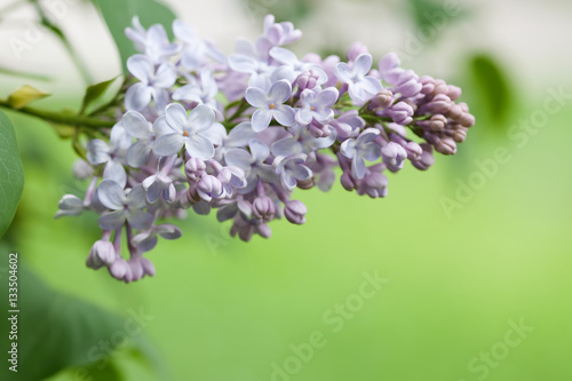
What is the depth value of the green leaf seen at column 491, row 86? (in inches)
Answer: 17.9in
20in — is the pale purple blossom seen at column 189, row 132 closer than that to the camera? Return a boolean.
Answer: True
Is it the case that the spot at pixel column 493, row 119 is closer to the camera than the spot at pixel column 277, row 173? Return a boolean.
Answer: False
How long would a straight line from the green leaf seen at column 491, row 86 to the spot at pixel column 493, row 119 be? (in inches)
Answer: 0.6in
